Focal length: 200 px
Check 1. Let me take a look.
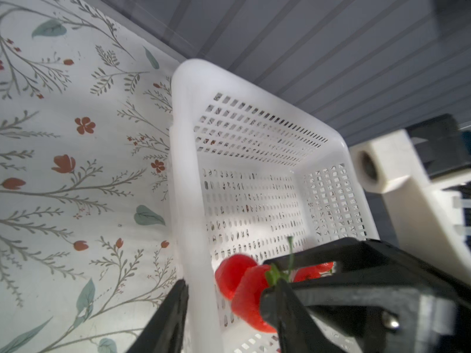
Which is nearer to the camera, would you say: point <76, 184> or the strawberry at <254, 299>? strawberry at <254, 299>
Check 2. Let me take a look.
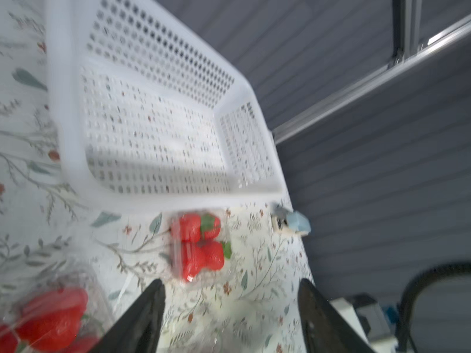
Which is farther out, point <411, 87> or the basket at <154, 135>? point <411, 87>
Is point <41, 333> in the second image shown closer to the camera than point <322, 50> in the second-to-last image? Yep.
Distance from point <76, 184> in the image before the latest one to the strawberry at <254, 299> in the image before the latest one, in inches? 6
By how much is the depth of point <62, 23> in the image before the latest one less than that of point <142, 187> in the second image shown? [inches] 3
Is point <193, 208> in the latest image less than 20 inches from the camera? Yep.
